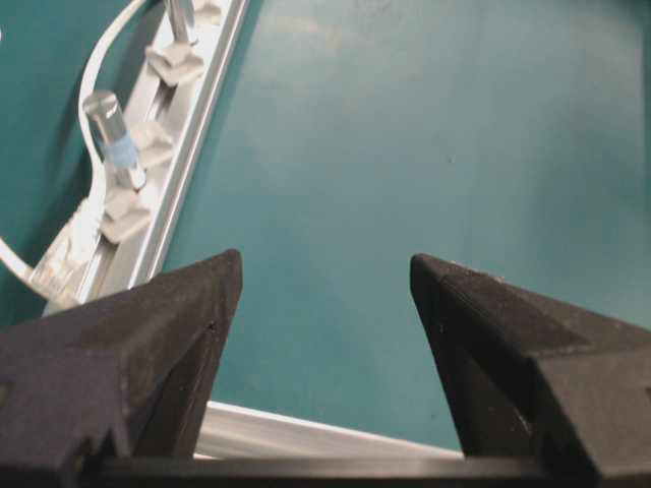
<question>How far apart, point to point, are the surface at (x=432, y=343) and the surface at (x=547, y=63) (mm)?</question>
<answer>243 millimetres</answer>
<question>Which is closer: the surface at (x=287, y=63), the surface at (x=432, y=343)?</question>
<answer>the surface at (x=432, y=343)</answer>
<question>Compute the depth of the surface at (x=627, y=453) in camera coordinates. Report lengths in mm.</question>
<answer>85 millimetres</answer>
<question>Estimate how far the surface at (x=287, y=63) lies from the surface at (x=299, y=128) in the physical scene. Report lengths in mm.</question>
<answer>41 millimetres</answer>
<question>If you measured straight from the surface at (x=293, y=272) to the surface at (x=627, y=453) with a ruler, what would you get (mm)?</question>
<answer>206 millimetres</answer>
